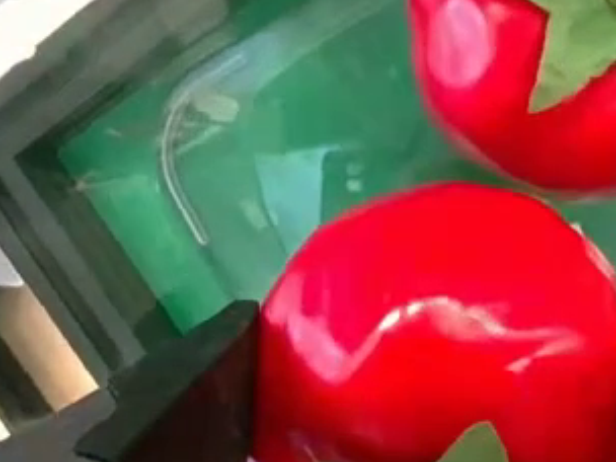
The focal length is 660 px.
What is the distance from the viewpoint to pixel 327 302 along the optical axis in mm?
92

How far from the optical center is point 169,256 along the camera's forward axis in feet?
0.645

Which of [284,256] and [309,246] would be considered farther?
[284,256]

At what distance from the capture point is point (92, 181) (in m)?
0.196

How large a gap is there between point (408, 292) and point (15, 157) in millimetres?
135

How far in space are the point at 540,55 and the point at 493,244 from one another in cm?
3.3

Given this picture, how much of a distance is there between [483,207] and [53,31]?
132 millimetres

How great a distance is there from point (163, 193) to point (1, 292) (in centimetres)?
5.4

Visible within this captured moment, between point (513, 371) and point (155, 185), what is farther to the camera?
point (155, 185)

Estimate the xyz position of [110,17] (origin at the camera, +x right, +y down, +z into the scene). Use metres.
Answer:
(-0.049, -0.053, 0.170)

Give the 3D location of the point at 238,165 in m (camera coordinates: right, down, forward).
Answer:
(-0.019, -0.018, 0.186)

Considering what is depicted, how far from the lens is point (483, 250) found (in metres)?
0.089

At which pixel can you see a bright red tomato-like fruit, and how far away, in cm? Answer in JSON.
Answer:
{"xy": [444, 361], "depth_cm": 8.3}

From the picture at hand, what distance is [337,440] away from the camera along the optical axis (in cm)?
8.8

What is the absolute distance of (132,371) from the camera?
0.081 meters

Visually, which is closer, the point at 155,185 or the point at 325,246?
the point at 325,246

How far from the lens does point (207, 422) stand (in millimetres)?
81

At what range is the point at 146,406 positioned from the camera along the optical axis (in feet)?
0.235
